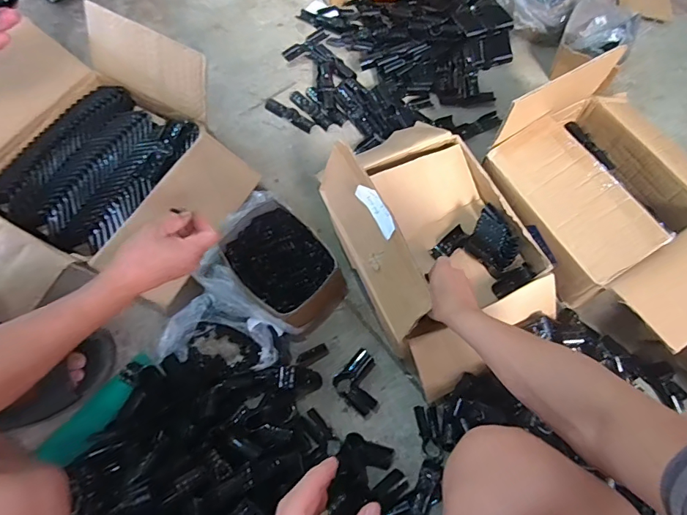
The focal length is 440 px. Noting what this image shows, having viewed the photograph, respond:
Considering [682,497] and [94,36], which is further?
[94,36]

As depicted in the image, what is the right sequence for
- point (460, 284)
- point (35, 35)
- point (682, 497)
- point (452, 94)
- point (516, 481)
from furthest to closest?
point (452, 94), point (35, 35), point (460, 284), point (516, 481), point (682, 497)

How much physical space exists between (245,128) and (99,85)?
28.5cm

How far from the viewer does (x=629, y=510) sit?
368mm

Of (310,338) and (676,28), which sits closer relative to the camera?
(310,338)

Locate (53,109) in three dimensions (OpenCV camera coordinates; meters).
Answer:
(-0.545, -0.287, 0.892)

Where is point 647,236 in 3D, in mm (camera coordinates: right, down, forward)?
(497, -34, 666)

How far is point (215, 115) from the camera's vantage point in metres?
1.015

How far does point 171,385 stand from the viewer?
0.780 m

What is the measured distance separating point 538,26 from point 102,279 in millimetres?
1041

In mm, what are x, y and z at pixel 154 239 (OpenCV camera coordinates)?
(-233, -25, 587)

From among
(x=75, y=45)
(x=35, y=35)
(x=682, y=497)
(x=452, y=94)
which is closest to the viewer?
(x=682, y=497)

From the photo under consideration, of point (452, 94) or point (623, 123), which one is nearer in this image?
point (623, 123)

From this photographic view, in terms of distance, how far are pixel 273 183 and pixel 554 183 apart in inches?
21.90

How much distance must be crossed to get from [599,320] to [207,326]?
745 millimetres

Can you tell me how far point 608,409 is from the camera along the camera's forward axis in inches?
15.11

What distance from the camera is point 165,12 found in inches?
45.00

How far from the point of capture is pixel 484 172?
76.5 centimetres

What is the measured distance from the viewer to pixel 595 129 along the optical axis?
0.841m

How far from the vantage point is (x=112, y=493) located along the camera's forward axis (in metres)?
0.656

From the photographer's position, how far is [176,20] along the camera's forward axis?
3.695 ft

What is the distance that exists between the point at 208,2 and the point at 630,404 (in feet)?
4.154

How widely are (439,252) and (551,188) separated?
0.225 meters
